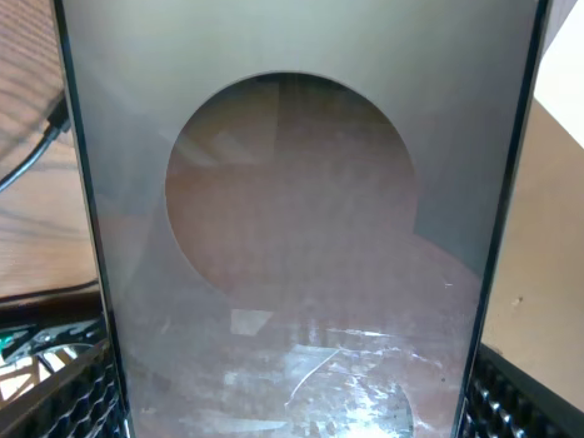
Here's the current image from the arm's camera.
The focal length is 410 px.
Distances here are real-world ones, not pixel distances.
1. Let me check the distance from the spot at x=60, y=123 to the spot at x=390, y=105.
roughly 0.212 m
2. Say which is nearer to the lens: the spot at x=84, y=427 or the spot at x=60, y=123.
the spot at x=84, y=427
3. What's the distance to the spot at x=427, y=324 from the camera position?
roughly 0.080 m
